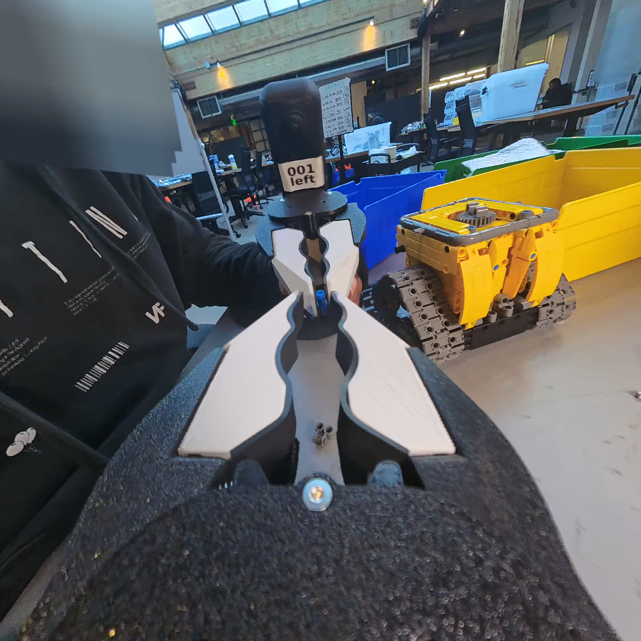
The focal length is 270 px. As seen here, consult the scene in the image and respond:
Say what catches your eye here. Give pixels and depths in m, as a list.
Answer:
- yellow tracked robot model (478, 274): 0.195 m
- yellow bin (596, 208): 0.255 m
- table (537, 399): 0.201 m
- blue bin (381, 204): 0.407 m

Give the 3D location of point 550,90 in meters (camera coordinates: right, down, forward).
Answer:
(3.645, -3.650, 4.265)

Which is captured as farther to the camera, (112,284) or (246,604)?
(112,284)

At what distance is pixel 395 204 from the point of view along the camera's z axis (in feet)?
1.433

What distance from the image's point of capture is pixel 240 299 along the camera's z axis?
0.380 metres

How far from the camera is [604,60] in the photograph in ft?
12.545

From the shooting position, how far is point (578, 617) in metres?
0.041

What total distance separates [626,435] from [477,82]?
4.931 m

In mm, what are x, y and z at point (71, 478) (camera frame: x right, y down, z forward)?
(-170, 108, 184)

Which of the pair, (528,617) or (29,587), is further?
(29,587)

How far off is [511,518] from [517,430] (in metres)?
0.168

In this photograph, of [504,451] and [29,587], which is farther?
[29,587]

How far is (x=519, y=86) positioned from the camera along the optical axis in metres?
2.976

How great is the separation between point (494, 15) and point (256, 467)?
8081 millimetres

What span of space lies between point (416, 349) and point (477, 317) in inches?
5.88

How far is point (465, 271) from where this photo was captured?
0.633 feet

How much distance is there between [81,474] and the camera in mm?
188

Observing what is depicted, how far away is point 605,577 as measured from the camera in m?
0.122
